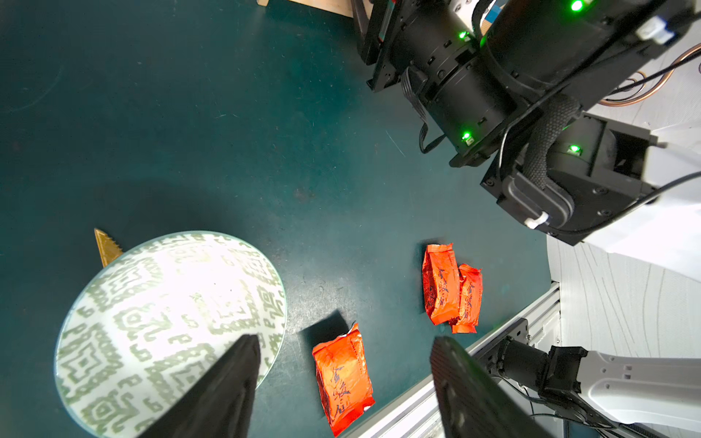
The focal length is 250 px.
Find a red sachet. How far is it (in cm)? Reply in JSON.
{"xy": [339, 356], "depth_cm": 24.2}
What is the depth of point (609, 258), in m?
0.538
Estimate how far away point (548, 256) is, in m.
0.590
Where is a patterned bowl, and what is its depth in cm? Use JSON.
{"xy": [191, 291], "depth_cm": 18.6}
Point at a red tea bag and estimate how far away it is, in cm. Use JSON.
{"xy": [463, 324], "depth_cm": 36.3}
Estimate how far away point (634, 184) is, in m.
0.137
